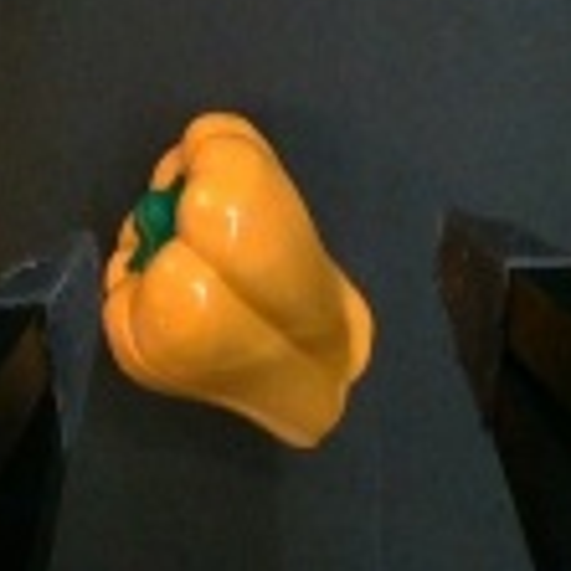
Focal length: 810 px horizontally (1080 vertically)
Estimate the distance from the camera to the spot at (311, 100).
21.3 cm
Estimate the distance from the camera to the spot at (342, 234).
21.8 cm
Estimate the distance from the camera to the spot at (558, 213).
21.8 cm
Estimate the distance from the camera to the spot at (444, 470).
22.7 cm
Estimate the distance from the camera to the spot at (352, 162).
21.5 cm
